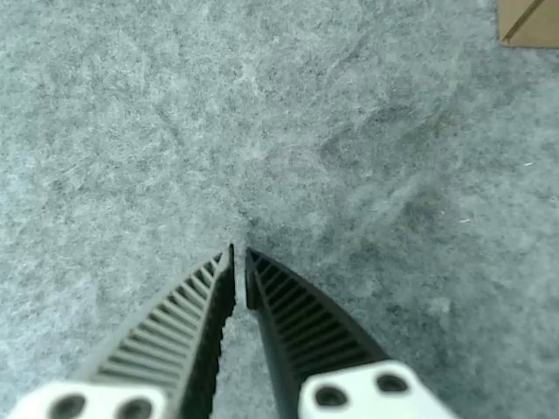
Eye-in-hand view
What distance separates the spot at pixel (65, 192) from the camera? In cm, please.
16.5 centimeters
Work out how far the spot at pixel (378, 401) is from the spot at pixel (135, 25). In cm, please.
17.5 centimeters
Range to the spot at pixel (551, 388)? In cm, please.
13.7 centimeters
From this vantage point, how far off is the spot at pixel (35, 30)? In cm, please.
17.8 centimeters
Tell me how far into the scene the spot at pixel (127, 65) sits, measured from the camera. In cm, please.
17.2 centimeters
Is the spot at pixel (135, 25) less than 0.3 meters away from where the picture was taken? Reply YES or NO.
YES
